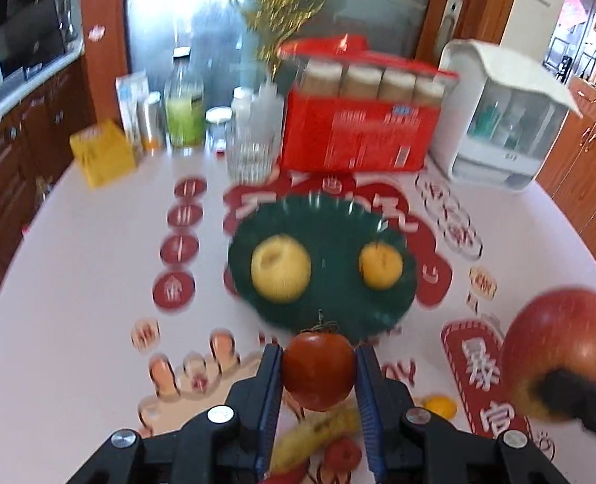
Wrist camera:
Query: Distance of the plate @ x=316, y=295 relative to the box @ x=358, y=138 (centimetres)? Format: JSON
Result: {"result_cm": 28}
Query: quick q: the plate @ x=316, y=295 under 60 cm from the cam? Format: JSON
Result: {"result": true}
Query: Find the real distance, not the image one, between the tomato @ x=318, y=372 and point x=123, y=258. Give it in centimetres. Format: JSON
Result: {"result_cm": 39}
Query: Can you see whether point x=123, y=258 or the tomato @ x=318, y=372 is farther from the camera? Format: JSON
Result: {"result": "point x=123, y=258"}
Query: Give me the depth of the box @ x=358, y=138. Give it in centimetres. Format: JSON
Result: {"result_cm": 51}
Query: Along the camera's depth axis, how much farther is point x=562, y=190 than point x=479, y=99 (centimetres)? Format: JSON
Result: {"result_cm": 115}
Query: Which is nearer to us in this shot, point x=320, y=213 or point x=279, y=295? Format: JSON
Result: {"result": "point x=279, y=295"}
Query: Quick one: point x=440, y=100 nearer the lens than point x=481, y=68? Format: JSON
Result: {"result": false}
